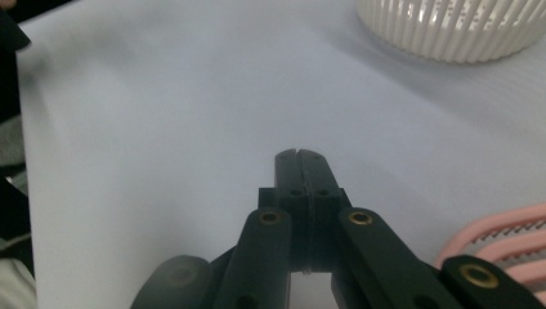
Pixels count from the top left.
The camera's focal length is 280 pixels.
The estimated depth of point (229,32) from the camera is 28.2 centimeters.
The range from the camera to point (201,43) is 28.1 centimeters.
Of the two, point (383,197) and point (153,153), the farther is point (153,153).
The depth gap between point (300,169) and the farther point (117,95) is 16.1 centimeters.
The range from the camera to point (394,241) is 6.1 centimeters.
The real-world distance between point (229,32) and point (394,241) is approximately 27.2 centimeters.
